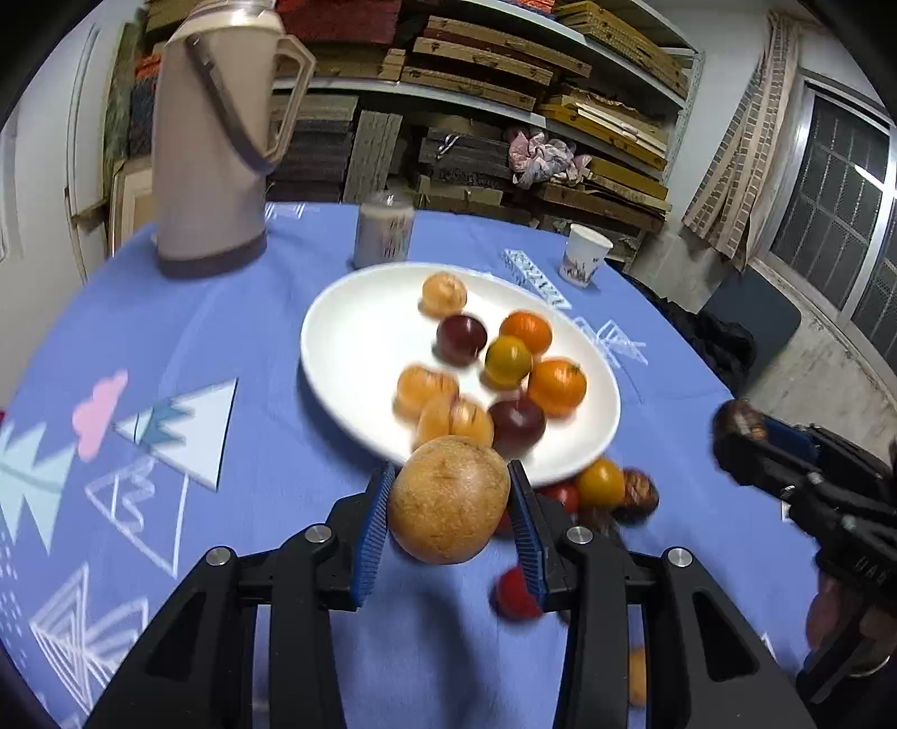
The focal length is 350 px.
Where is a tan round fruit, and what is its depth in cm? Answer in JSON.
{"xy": [449, 492], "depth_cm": 9.4}
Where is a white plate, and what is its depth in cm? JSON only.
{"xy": [365, 330], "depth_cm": 28.4}
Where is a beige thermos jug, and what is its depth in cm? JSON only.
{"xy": [213, 158], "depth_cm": 23.3}
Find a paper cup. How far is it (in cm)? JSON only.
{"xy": [587, 249], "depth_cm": 46.2}
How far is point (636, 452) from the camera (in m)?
0.265
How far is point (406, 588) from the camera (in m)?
0.155
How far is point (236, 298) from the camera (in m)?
0.298
